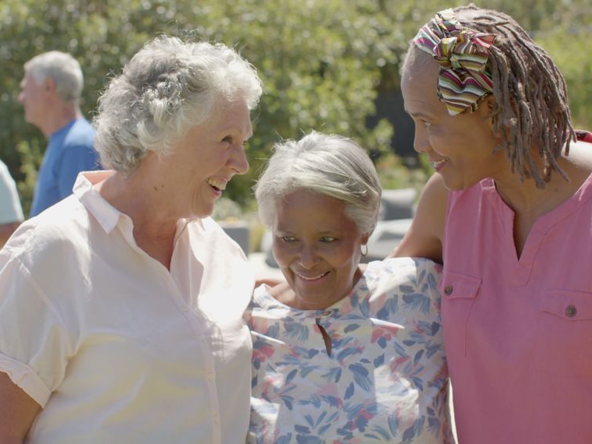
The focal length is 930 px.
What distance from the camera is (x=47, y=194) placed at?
457cm

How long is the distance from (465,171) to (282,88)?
38.3 feet

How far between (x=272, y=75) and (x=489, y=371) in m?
11.6

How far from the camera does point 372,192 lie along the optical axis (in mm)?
2404

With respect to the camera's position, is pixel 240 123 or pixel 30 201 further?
pixel 30 201

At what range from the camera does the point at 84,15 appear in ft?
42.8

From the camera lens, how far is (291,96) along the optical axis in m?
13.2

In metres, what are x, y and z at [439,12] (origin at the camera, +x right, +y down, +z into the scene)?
(0.32, -0.46, 2.07)

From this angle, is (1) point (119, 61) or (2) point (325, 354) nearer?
(2) point (325, 354)

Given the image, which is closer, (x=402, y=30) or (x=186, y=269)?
(x=186, y=269)

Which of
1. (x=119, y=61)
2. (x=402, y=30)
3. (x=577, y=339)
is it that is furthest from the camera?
(x=402, y=30)

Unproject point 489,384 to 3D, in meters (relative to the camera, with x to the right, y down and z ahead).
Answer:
(0.44, 0.37, 2.11)

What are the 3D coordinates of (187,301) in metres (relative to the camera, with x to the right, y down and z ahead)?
(-0.26, 0.19, 2.21)

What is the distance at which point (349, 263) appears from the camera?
7.95 ft

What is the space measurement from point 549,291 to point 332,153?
67cm

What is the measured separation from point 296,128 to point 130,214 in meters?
11.3

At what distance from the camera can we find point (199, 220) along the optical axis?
2.45 metres

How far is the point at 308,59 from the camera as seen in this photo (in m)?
14.1

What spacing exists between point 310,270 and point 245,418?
408mm

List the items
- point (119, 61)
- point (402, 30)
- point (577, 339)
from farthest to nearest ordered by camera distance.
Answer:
point (402, 30)
point (119, 61)
point (577, 339)

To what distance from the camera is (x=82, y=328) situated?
6.51 feet

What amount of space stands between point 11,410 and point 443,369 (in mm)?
1049

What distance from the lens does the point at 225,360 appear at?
2187 millimetres
